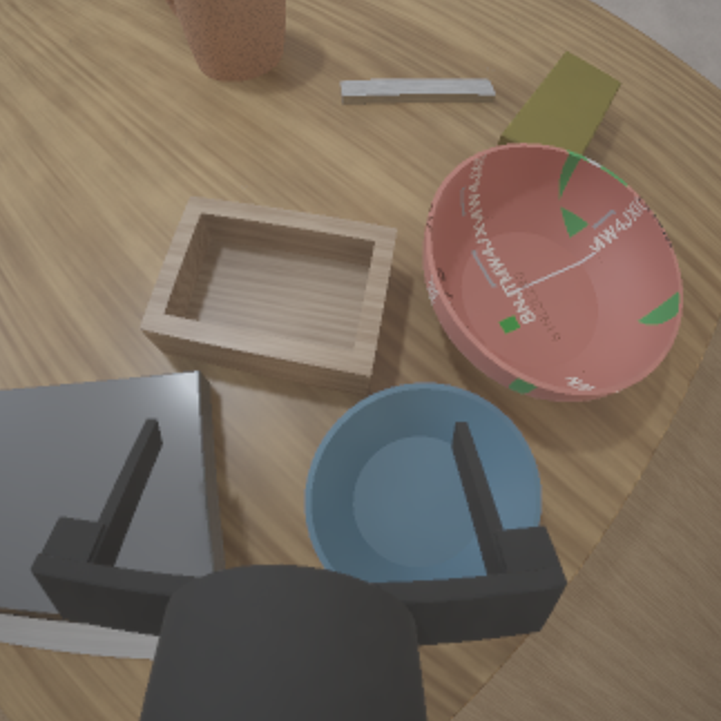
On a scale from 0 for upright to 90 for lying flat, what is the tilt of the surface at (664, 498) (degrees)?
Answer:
90
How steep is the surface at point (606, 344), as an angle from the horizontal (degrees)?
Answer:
40
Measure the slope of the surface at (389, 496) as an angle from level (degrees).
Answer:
0
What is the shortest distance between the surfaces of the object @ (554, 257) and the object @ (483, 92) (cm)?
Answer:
9
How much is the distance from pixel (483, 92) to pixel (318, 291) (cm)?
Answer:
18
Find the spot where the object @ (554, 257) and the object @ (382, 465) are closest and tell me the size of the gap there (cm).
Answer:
1
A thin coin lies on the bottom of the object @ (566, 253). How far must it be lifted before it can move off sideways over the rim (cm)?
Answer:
4
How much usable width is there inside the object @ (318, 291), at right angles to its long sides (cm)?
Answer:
5
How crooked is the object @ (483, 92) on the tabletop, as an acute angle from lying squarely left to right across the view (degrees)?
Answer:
6
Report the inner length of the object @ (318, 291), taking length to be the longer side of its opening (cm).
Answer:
8
